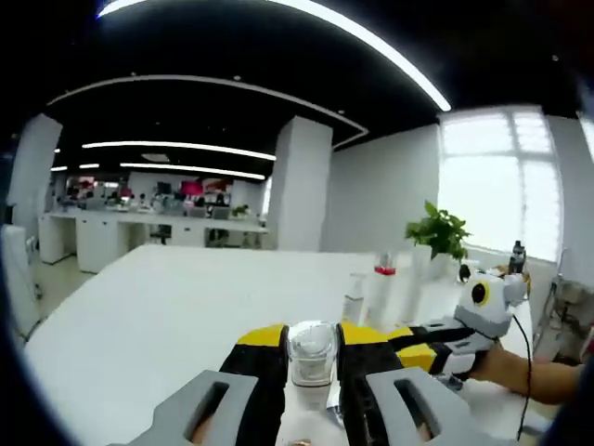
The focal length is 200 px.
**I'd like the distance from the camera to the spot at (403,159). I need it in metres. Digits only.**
2.40

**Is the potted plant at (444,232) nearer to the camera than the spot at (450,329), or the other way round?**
spot at (450,329)

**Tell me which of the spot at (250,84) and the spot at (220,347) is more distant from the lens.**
spot at (250,84)

